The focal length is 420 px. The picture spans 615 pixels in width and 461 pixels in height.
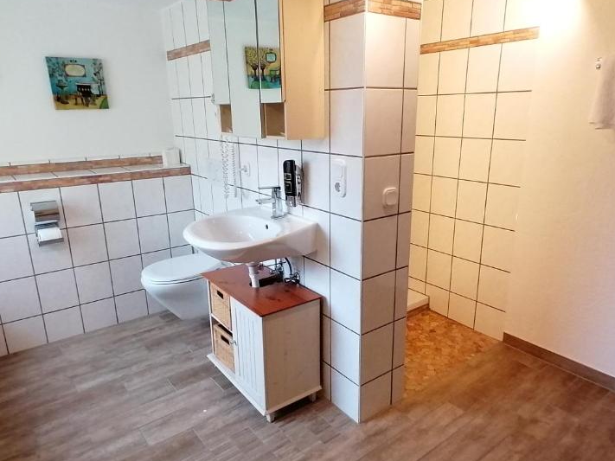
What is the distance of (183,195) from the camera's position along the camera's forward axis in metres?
3.23

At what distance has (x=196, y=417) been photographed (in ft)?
6.88

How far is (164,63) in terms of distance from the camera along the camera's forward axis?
3.24m

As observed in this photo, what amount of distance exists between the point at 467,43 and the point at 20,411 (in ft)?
10.5

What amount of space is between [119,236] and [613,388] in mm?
3118

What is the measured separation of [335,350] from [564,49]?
190cm

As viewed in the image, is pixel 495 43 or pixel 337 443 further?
pixel 495 43

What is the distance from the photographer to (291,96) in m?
1.75

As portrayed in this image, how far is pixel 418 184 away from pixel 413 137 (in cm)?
127

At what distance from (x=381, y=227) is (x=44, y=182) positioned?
210cm

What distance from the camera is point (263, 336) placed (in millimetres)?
1878

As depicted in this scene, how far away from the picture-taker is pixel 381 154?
174cm

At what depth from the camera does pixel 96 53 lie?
2.97 metres

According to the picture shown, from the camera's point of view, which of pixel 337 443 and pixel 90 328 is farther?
pixel 90 328

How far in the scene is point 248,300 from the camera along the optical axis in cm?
199

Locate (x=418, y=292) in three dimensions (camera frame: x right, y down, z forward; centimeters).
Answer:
(84, 47, 320)

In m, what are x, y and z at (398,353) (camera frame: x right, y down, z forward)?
(0.45, 0.61, 2.09)

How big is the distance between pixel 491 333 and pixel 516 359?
267 mm

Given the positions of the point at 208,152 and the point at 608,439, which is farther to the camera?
the point at 208,152

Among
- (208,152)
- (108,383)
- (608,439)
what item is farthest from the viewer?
(208,152)

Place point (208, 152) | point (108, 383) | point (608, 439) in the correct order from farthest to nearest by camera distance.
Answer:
point (208, 152) > point (108, 383) > point (608, 439)

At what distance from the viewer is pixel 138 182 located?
300 centimetres

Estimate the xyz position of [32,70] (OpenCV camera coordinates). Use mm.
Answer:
(-1756, -1022, 2781)
